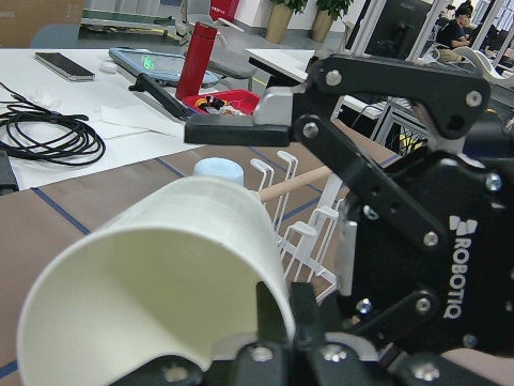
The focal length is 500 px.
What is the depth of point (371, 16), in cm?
130.5
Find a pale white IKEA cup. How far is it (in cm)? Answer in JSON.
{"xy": [159, 282], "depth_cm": 20.0}
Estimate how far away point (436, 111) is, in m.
0.17
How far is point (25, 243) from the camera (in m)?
0.58
